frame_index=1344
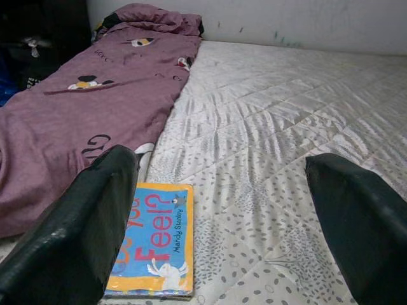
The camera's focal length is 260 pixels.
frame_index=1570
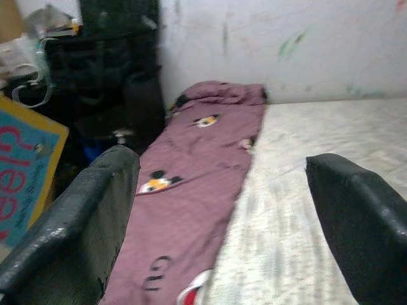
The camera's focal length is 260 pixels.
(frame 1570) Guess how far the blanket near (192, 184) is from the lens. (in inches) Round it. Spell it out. Thirty-two inches
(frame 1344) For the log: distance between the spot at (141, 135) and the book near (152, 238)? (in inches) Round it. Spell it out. Ten inches
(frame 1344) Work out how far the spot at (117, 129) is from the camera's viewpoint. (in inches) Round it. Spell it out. Twenty-two inches
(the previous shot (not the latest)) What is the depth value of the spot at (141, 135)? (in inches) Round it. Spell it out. Twenty-one inches
